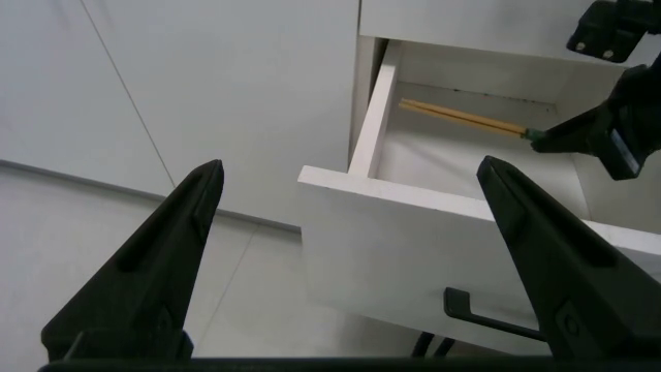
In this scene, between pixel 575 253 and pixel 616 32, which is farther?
pixel 616 32

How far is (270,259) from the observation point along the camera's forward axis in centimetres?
78.1

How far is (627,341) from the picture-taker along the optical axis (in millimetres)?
64

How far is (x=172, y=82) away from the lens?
1.651 ft

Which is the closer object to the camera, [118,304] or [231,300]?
[118,304]

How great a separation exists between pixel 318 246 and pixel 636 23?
277mm

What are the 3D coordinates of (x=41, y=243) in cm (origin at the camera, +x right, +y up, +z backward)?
(-70.4, -12.9, -80.3)

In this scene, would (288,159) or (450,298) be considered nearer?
(450,298)

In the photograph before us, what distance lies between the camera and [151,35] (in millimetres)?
451

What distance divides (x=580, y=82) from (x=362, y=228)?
472 millimetres

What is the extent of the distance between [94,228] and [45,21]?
0.521 metres

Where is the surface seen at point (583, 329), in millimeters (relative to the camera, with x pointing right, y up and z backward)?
(57, -32, -75)

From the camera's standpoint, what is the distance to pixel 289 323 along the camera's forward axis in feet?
2.293

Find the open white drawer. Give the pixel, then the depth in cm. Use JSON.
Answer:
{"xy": [414, 238], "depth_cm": 25.8}

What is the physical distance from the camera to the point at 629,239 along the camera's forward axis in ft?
0.695

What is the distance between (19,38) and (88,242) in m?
0.476

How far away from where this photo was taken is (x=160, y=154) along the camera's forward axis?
0.653 meters

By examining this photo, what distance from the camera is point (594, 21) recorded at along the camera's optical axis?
0.732 ft
